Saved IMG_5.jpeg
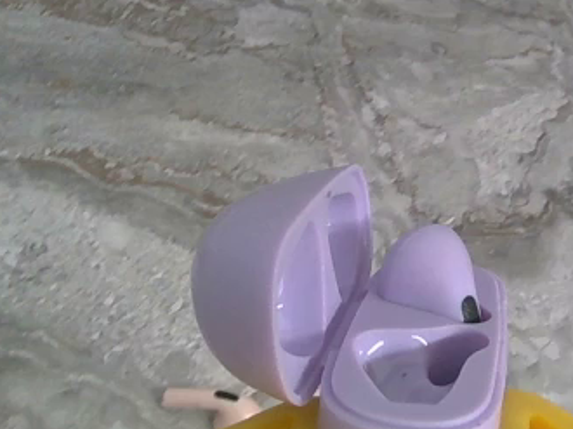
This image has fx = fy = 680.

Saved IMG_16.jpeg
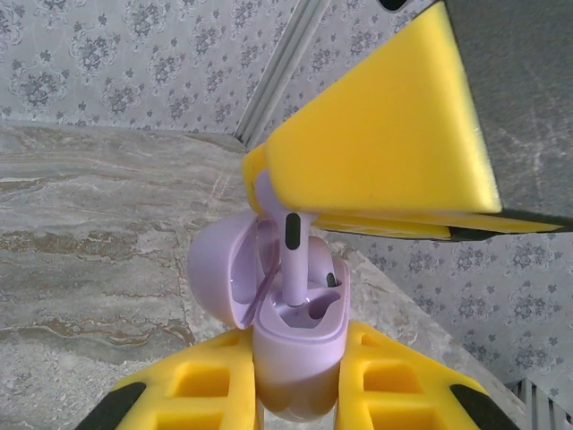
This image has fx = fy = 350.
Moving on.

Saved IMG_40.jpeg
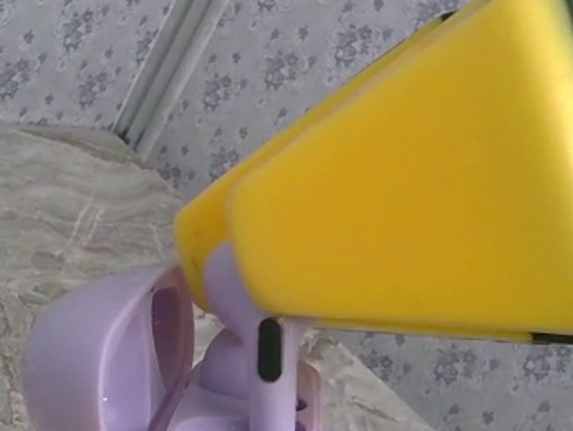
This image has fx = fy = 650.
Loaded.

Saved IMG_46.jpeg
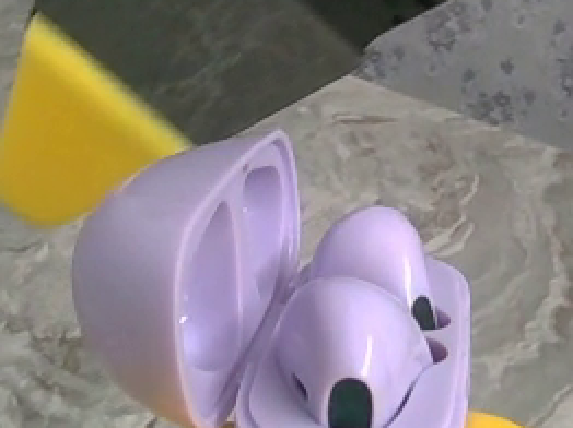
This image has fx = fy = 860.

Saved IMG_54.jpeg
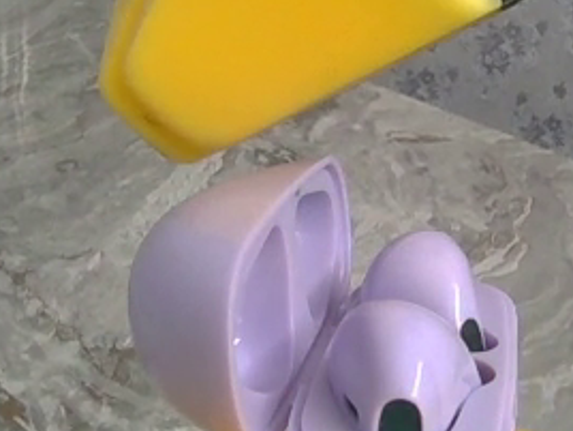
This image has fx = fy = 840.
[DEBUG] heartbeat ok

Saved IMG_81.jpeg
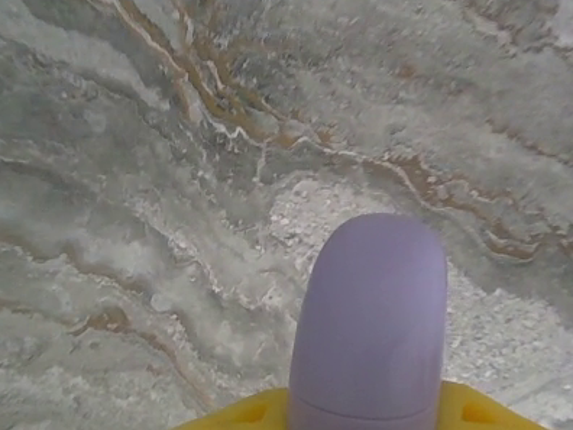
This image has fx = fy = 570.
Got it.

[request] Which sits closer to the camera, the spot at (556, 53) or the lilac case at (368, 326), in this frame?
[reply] the lilac case at (368, 326)
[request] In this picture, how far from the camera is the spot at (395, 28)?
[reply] around 8.7 in
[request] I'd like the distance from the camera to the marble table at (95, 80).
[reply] around 6.7 in
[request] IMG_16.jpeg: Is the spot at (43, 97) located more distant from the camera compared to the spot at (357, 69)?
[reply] yes
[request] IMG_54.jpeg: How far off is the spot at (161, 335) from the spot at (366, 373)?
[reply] around 0.7 in
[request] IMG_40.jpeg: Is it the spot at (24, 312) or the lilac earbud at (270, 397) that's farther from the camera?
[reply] the spot at (24, 312)
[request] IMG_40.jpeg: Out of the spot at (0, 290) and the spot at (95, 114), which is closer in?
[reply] the spot at (0, 290)
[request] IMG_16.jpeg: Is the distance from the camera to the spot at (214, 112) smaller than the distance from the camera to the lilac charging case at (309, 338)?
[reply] no
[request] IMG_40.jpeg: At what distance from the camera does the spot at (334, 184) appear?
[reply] around 2.6 in
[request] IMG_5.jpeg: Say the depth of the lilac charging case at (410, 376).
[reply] around 3.2 in
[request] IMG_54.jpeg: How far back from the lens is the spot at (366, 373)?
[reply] around 2.8 in
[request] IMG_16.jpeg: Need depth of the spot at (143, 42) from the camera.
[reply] around 20.7 in
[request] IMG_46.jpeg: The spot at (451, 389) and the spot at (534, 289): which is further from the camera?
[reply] the spot at (534, 289)
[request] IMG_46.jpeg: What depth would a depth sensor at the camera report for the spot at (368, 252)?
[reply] around 3.6 in
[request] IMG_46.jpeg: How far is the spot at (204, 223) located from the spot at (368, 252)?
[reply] around 0.9 in
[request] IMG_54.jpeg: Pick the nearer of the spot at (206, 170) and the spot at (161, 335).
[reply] the spot at (161, 335)
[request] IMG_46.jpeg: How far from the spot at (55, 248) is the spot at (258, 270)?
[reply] around 15.5 in
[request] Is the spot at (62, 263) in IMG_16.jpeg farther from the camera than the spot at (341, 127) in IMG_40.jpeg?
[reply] yes
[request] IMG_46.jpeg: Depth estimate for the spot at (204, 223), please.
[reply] around 3.0 in
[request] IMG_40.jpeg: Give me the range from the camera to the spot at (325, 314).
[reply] around 2.7 in
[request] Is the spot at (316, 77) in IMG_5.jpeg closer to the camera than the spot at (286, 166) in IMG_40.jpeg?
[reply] no
